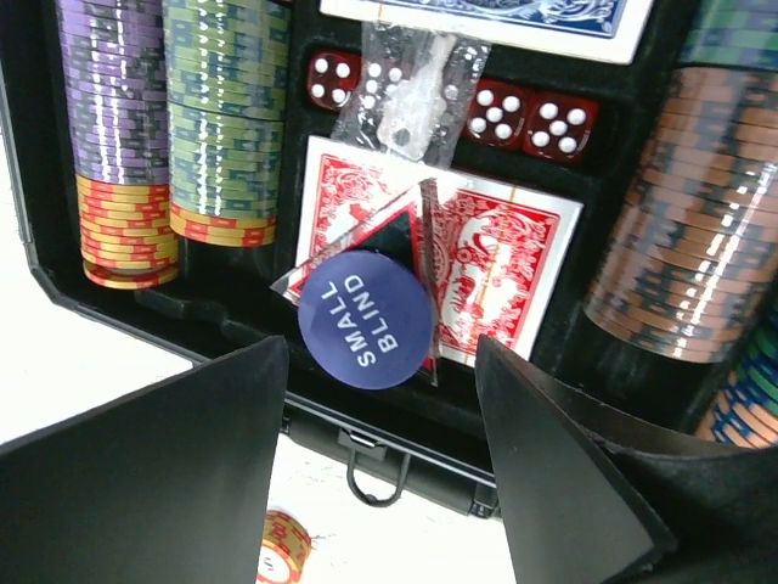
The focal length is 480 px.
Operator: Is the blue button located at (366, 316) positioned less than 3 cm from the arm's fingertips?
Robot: yes
